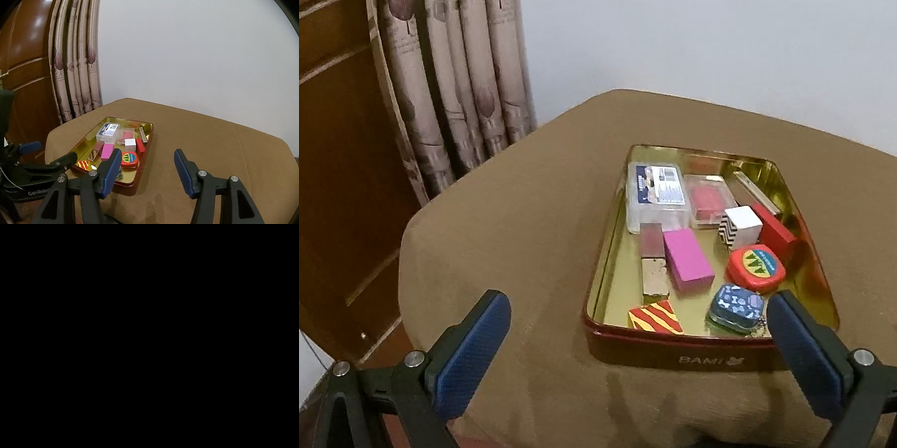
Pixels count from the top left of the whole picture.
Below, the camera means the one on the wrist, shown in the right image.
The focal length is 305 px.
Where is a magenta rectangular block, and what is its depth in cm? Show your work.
Location: (688, 266)
Opposite edges: (670, 266), (705, 255)
Apparent size = √((705 - 670)² + (266 - 255)²) = 37 px
Physical size ≈ 3.3 cm
Depth = focal length · physical size / apparent size = 305 · 3.3 / 37 = 27.2 cm
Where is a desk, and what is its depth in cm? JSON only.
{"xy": [522, 224], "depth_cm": 34.0}
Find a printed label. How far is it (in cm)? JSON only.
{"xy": [656, 197], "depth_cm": 31.4}
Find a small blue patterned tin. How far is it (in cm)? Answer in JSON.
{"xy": [736, 308], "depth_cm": 21.1}
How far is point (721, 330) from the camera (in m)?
0.219
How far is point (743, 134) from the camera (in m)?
0.557
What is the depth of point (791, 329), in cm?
9.3
